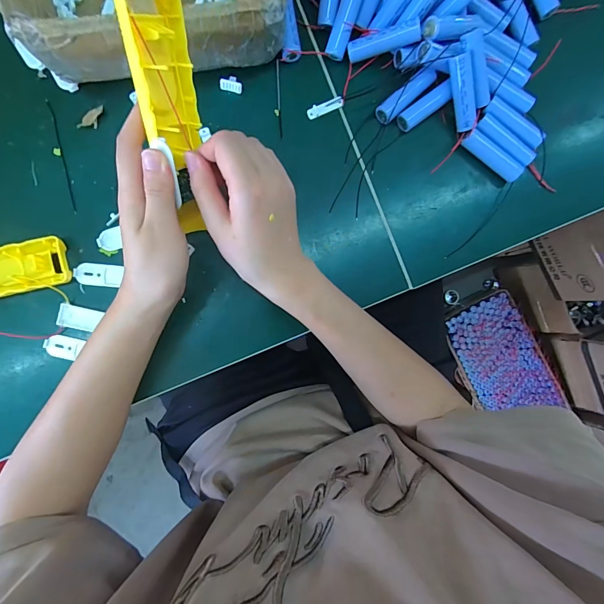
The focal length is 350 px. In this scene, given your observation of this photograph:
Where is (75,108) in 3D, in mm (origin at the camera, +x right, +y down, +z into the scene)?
(-210, -180, 324)

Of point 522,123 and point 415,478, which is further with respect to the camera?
point 522,123

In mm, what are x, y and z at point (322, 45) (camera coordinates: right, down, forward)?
(20, -248, 337)

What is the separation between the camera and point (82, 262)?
1.073ft

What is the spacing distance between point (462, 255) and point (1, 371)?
459 millimetres

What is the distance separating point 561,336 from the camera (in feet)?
3.19

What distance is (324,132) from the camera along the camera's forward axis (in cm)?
34.3

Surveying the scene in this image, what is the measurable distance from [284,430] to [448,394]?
0.18 metres

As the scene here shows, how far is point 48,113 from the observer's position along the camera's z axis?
0.32 meters

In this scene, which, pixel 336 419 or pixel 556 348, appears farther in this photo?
pixel 556 348

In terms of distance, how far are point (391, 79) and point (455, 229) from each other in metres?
0.16

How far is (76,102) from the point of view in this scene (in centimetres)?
32.5

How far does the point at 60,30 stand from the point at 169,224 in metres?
0.16

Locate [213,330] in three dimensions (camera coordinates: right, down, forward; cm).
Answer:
(-8.6, 2.8, 34.0)

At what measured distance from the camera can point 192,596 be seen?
209mm

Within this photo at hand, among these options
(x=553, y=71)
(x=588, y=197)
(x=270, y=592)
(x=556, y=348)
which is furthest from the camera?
(x=556, y=348)

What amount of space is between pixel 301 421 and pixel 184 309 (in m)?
0.18

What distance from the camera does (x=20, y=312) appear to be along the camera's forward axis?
1.069 ft

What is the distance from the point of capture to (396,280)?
0.35 m

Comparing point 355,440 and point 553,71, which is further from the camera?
point 553,71

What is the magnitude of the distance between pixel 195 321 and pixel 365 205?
0.20m

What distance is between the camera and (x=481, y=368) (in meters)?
0.98

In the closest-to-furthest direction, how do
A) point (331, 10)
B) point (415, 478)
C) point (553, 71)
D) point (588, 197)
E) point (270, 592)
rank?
point (270, 592) < point (415, 478) < point (331, 10) < point (588, 197) < point (553, 71)
